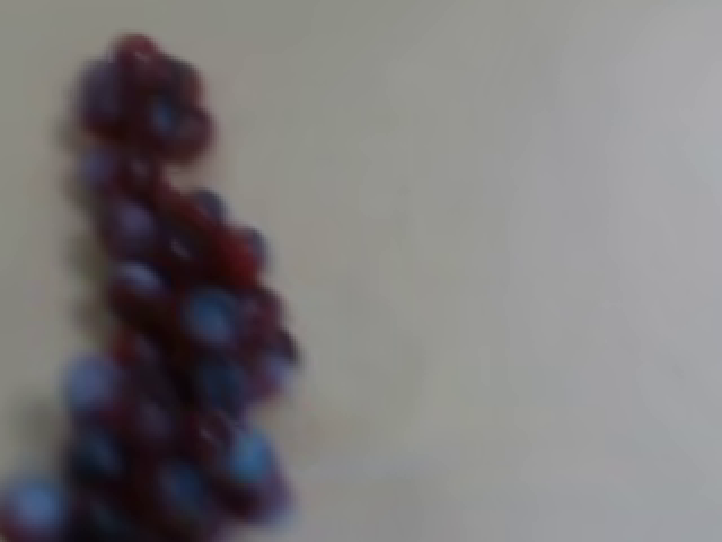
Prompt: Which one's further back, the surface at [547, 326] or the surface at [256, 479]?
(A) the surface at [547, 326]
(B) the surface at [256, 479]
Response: A

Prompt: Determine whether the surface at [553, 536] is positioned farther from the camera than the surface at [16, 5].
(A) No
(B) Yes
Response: A

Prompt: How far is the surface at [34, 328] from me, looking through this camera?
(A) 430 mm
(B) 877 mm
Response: A

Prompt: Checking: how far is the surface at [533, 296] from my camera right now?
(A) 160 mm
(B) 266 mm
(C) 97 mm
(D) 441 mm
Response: D

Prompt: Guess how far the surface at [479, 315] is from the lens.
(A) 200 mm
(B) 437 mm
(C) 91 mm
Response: B

